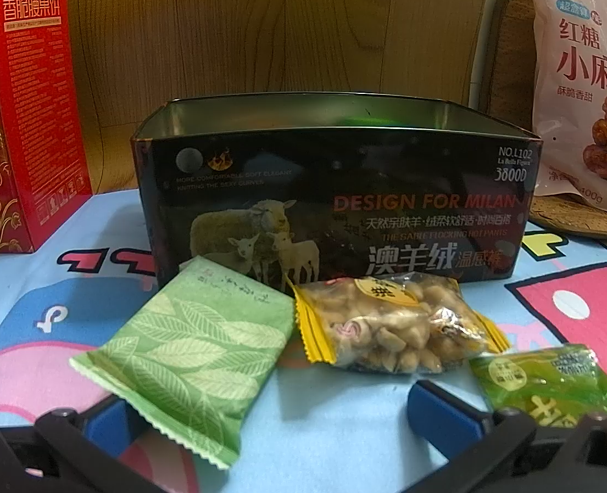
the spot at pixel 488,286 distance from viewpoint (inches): 8.7
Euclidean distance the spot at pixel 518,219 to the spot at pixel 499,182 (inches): 1.2
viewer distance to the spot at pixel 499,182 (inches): 7.7
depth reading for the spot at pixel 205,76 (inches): 13.4
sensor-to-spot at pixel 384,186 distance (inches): 7.3
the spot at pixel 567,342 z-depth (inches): 7.0
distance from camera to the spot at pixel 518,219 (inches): 8.2
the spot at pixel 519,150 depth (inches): 7.4
